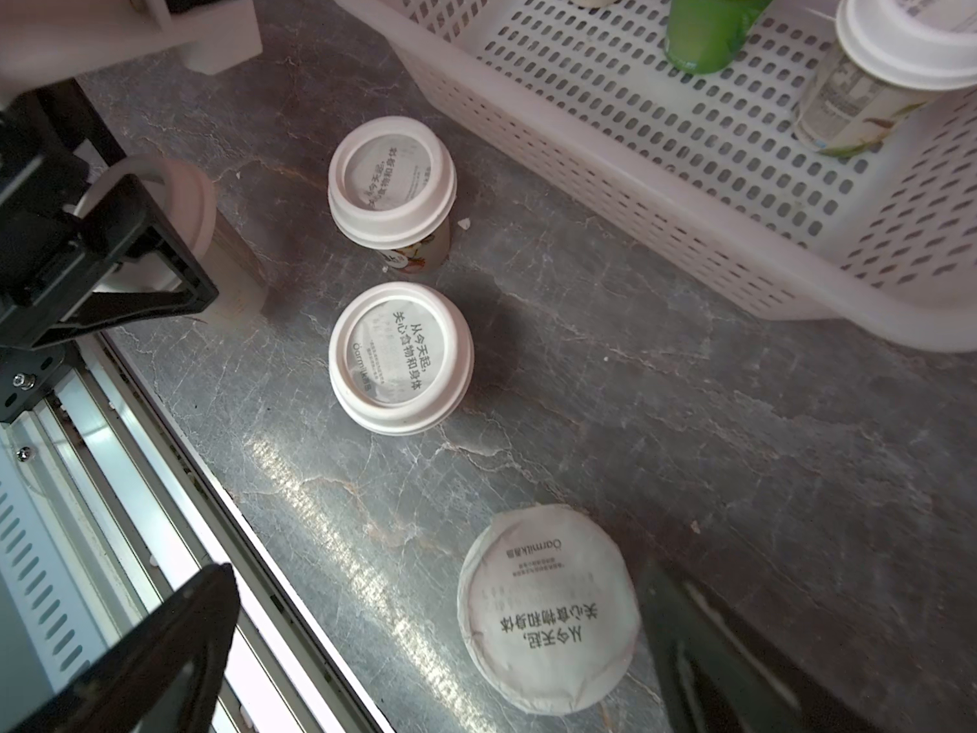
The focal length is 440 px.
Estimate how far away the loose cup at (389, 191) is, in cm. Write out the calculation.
Real size ≈ 6.8 cm
Edges: (327, 184), (455, 200)
Apparent size = √((455 - 327)² + (200 - 184)²) = 129 px
Depth = focal length · real size / apparent size = 440 · 6.8 / 129 = 23.2 cm
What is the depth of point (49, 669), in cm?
27.3
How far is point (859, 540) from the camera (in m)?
0.219
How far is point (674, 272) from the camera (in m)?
0.271
